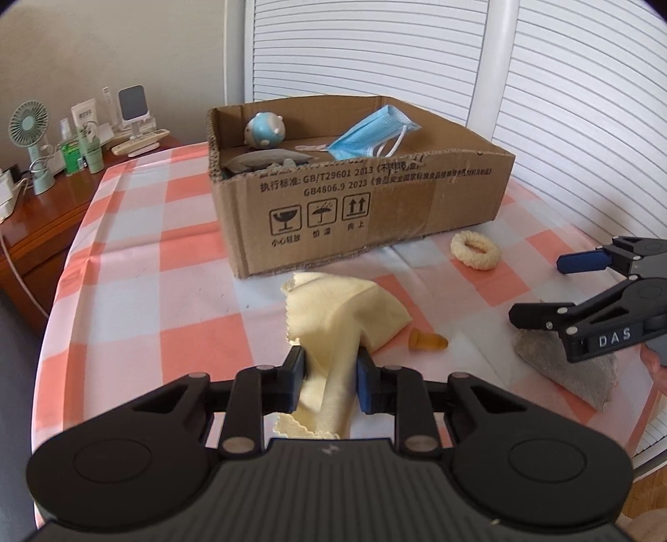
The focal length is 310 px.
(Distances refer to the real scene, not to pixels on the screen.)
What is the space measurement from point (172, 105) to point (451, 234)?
88.9cm

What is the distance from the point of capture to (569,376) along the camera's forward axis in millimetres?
151

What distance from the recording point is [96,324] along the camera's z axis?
166 millimetres

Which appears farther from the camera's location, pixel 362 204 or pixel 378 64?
pixel 378 64

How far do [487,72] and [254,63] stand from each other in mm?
712

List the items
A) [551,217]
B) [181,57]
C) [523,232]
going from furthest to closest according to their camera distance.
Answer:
1. [181,57]
2. [551,217]
3. [523,232]

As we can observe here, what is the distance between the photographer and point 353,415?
14.1 cm

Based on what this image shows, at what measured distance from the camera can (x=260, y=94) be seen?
0.826 metres

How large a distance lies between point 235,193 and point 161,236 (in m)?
0.121

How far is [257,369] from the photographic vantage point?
3.73 inches

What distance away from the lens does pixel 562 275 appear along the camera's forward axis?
233mm

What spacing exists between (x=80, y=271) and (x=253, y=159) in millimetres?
185

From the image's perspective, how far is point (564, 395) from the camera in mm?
147

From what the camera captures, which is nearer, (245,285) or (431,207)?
(245,285)

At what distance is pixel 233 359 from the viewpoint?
0.540ft

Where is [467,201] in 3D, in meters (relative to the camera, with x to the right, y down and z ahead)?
(0.116, -0.065, 0.240)

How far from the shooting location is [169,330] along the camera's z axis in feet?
0.571

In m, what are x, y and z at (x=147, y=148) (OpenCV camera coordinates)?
(-0.386, -0.273, 0.533)

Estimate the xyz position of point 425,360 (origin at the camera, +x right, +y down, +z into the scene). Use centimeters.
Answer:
(5.5, 4.7, 17.0)

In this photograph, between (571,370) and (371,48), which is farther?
(371,48)

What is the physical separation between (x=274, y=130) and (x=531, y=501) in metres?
0.370

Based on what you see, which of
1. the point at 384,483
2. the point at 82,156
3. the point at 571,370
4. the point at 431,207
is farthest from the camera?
the point at 82,156

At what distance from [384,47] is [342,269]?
553 millimetres
